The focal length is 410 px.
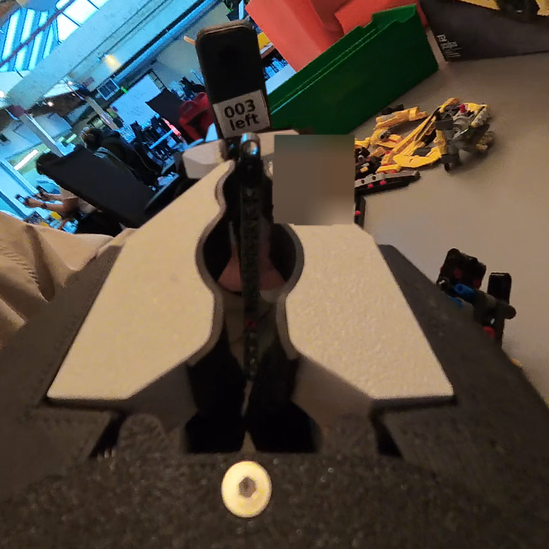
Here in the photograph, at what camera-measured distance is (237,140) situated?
25.3 cm

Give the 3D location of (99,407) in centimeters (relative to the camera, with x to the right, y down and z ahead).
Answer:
(-2.7, 1.9, 6.6)

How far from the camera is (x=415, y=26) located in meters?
0.539

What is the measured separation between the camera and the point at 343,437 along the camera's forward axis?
63 millimetres

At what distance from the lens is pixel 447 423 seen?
0.066 meters

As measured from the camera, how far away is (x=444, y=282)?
0.684 feet

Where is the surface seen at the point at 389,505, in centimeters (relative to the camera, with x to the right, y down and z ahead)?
(1.3, 2.6, 5.4)

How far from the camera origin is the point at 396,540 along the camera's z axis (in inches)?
2.04

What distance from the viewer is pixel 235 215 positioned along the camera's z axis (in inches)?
5.38

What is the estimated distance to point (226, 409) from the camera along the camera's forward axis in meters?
0.278

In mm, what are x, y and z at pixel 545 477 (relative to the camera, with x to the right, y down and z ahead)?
(36, 26, 61)

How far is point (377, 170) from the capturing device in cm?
45.7
